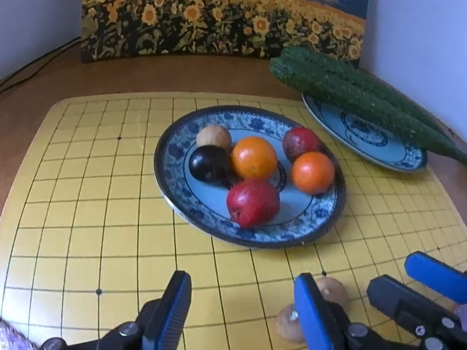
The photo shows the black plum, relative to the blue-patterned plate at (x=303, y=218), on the left.
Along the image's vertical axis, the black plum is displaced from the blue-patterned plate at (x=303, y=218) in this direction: up.
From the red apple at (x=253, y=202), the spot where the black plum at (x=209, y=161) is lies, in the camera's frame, 0.027 metres to the left, 0.027 metres up and 0.021 metres forward.
